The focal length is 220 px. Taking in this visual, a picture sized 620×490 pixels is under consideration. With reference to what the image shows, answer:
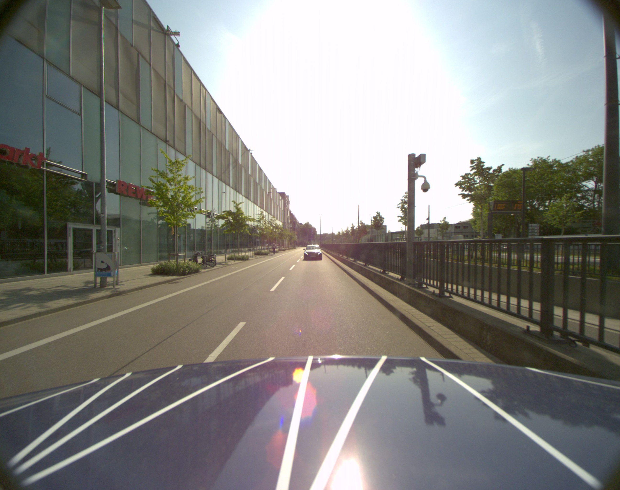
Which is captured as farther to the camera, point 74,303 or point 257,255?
point 257,255

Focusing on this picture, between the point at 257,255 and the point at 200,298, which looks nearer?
the point at 200,298

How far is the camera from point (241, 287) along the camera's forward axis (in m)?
8.73

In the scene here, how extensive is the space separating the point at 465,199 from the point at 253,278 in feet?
39.9

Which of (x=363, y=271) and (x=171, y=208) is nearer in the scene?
(x=363, y=271)

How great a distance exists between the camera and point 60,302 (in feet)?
21.1

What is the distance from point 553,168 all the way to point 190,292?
204 feet

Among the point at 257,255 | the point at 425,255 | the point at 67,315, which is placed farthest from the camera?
the point at 257,255

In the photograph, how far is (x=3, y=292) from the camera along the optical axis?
7290 mm

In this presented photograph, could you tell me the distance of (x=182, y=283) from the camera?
1006cm

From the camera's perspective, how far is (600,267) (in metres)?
1.71

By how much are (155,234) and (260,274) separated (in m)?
9.05

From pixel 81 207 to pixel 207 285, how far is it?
996 centimetres

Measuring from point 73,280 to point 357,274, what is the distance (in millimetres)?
12694

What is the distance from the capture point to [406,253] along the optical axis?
16.8 ft

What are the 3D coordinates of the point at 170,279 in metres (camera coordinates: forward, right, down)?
(10.68, -6.91, 1.58)

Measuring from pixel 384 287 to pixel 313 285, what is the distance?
125 inches

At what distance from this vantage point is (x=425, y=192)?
4995 millimetres

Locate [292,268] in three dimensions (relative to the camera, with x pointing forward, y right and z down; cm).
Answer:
(1494, -129, 142)

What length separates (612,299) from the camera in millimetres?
5678

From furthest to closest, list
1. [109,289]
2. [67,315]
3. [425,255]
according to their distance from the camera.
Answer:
[109,289], [67,315], [425,255]

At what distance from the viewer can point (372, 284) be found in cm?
756

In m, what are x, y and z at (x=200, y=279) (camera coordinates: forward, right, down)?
(11.01, -5.62, 1.63)
